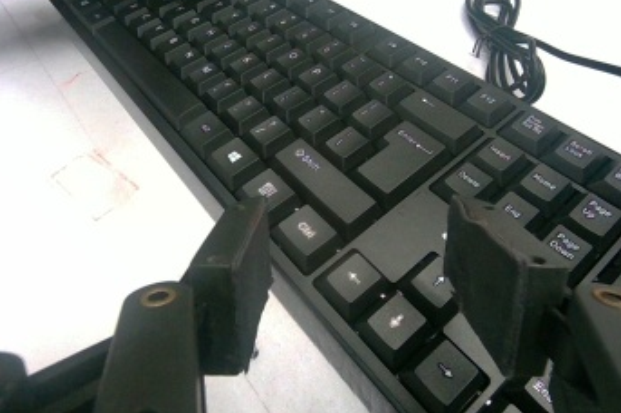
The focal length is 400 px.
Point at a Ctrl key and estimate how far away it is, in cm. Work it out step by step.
Location: (306, 238)
Edges: (289, 218), (324, 259)
Size in the image = √((324 − 289)² + (259 − 218)²) = 54 px
Actual size ≈ 2.0 cm
Distance = focal length × actual size / size in the image = 400 × 2.0 / 54 = 14.8 cm
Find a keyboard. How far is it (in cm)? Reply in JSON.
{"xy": [317, 118], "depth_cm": 16.9}
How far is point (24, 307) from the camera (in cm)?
15.0
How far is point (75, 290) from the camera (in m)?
0.153
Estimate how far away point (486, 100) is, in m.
0.168
